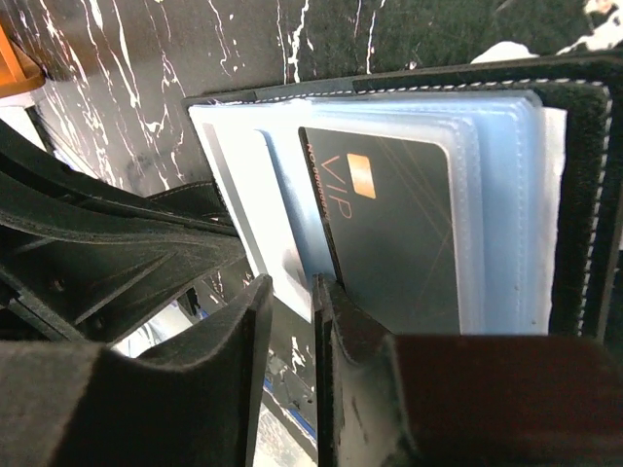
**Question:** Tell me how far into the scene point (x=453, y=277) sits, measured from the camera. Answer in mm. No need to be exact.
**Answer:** 90 mm

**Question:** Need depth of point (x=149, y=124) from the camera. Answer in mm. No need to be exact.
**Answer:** 224 mm

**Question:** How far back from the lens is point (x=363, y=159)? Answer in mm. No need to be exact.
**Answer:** 95 mm

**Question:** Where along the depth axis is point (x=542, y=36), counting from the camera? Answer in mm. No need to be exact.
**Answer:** 65 mm

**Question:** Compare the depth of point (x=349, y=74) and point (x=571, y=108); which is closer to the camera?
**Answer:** point (x=571, y=108)

